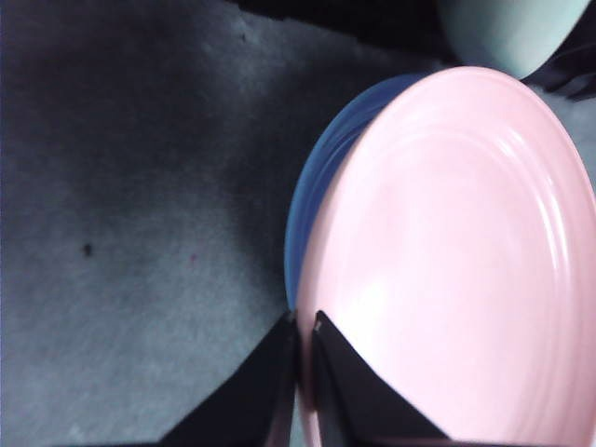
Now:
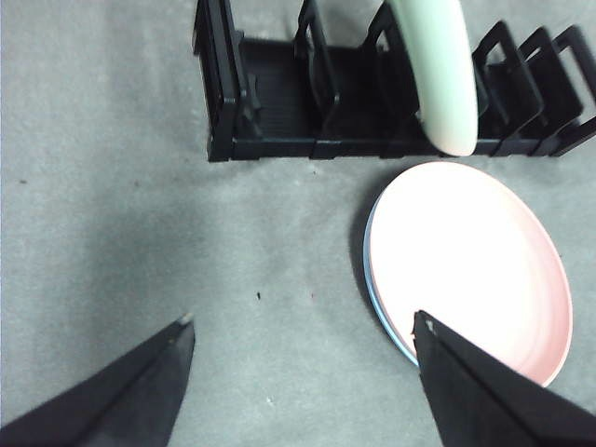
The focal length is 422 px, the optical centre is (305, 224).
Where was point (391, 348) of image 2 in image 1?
hidden
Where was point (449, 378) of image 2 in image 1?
on the gripper
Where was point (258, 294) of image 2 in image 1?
[87, 248]
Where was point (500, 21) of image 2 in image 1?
out of view
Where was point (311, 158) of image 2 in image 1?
[243, 9]
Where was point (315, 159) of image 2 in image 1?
[250, 13]
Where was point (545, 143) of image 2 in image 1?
[577, 80]
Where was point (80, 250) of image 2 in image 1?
out of view
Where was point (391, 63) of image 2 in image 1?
out of view
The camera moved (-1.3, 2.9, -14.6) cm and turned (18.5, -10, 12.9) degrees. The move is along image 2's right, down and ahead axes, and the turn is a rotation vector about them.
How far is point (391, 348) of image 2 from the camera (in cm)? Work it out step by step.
In image 1: hidden, so can't triangulate
Depth by eye ~ 33.6 cm
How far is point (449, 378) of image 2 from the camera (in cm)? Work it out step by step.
In image 1: it moves with the camera, so can't triangulate
Depth by eye ~ 9.6 cm
